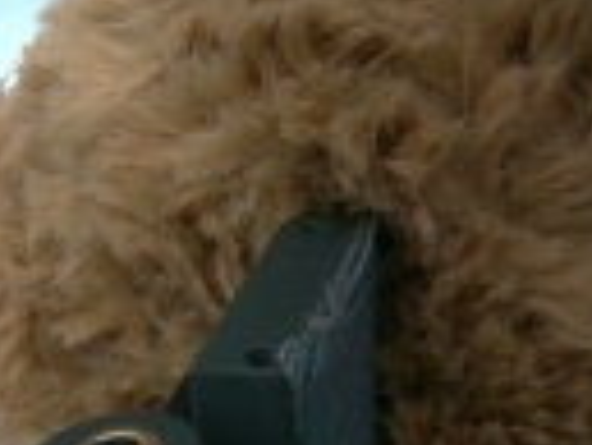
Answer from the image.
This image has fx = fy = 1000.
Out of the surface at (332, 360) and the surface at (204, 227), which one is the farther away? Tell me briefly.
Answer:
The surface at (204, 227).
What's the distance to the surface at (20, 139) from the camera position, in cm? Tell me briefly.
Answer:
Depth: 10.7 cm.
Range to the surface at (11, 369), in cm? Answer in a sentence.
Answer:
That's 10.3 cm.
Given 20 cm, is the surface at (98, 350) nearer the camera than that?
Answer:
Yep
